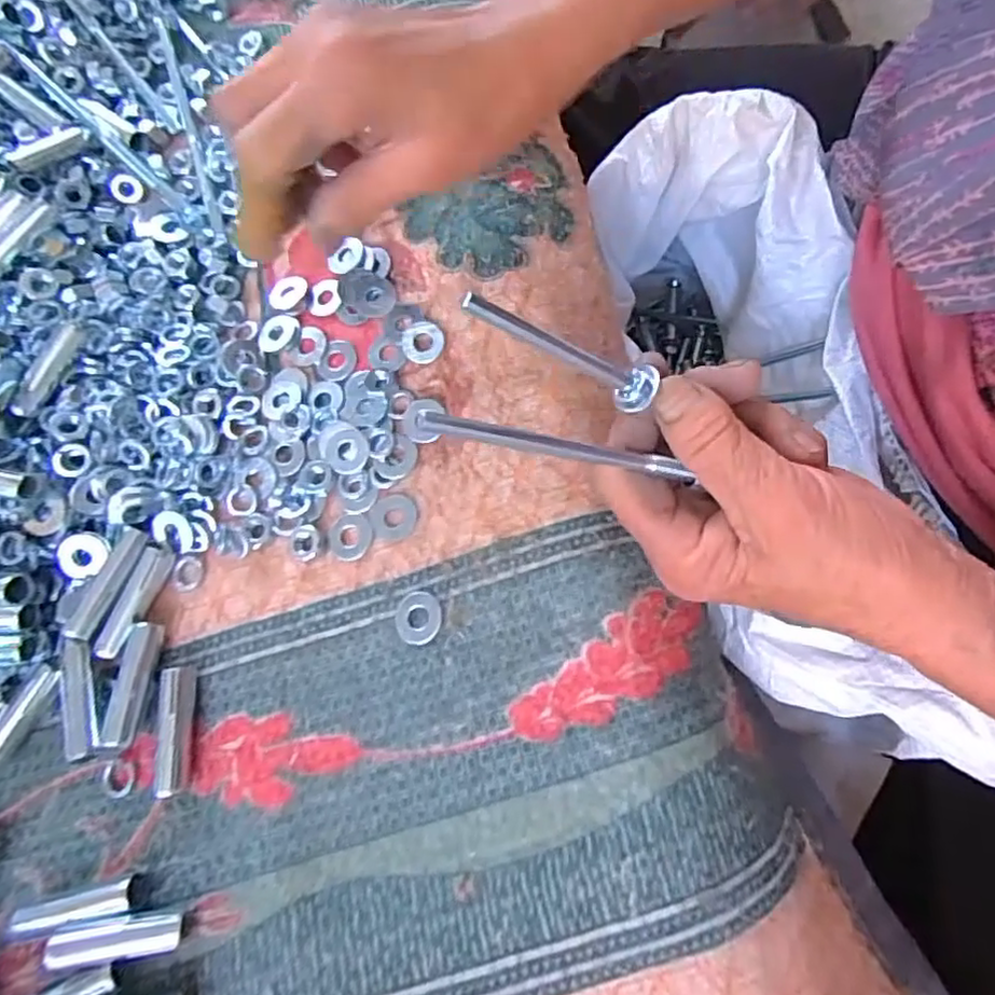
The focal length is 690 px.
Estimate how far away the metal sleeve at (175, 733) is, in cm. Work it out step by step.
Endpoints: (179, 666), (169, 799)
Physical size ≈ 4.9 cm
Size in the image = √((179 - 169)² + (799 - 666)²) = 133 px
Depth = focal length × physical size / size in the image = 690 × 4.9 / 133 = 25.4 cm
